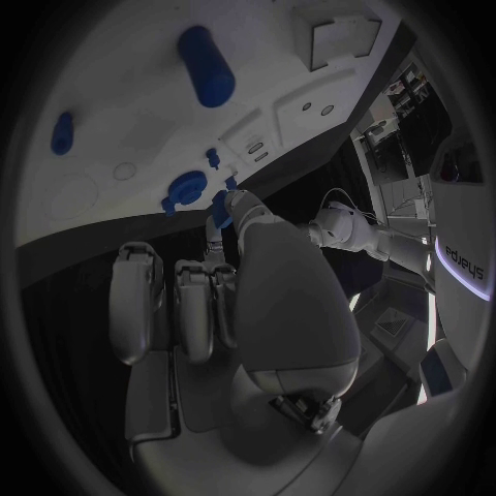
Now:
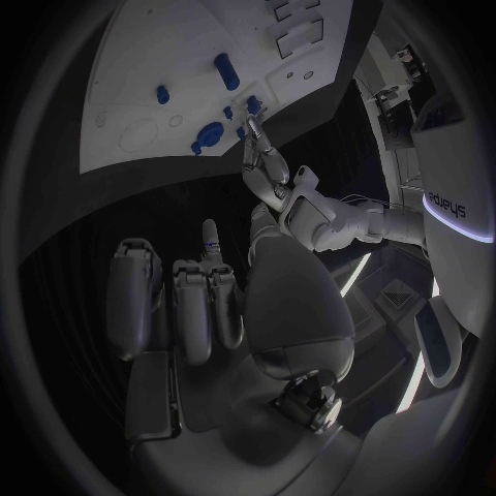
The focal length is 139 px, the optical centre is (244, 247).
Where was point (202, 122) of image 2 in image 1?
[171, 171]
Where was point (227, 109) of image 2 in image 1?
[212, 152]
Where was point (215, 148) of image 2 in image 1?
[195, 204]
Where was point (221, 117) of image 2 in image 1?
[202, 163]
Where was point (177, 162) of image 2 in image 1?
[144, 221]
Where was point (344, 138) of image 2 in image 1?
[334, 180]
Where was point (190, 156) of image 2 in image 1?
[162, 213]
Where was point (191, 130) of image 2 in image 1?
[156, 183]
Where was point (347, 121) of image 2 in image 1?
[337, 162]
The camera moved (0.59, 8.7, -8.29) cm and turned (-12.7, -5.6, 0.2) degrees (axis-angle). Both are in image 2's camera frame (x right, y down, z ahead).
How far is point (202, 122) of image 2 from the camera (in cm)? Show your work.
In image 1: (171, 171)
Lens distortion: too large to triangulate
Estimated depth ≈ 21.8 cm
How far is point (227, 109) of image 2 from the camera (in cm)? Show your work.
In image 1: (212, 152)
Lens distortion: too large to triangulate
Estimated depth ≈ 21.4 cm
